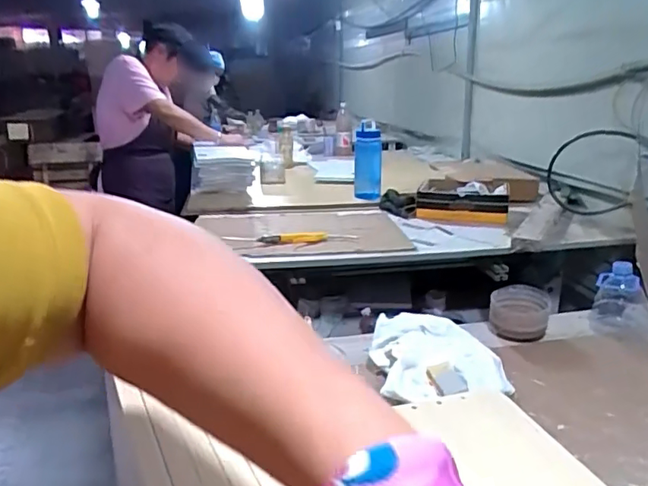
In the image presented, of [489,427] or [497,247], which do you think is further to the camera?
[497,247]

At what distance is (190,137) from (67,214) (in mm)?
2701

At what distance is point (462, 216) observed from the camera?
74.12 inches

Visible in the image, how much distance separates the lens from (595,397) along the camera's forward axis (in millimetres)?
776

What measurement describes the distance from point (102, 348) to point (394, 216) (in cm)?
180.6

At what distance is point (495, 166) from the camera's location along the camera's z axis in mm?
2631

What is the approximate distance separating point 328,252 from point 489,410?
1002 millimetres

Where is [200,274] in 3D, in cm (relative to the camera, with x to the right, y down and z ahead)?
(-5.1, 1.3, 23.2)

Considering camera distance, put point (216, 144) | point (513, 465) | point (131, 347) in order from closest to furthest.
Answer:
point (131, 347)
point (513, 465)
point (216, 144)

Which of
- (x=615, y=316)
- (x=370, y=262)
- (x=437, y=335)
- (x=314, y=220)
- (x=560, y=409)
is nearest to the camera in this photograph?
(x=560, y=409)

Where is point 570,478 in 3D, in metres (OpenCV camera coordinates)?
(0.245, 0.234, 0.528)

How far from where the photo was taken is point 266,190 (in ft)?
8.95

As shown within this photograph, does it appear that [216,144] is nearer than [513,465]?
No

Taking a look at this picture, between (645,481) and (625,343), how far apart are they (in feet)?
1.32

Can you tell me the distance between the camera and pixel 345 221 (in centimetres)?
207.3

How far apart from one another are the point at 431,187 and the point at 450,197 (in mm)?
87

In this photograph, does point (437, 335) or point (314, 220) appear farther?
point (314, 220)

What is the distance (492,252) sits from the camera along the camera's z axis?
5.388ft

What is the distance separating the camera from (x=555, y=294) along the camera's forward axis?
1998 mm

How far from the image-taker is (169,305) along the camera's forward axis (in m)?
0.23

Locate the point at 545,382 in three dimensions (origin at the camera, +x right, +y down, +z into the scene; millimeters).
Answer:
(335, 211, 811)

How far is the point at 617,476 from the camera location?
2.026ft

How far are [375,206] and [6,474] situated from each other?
1842 millimetres
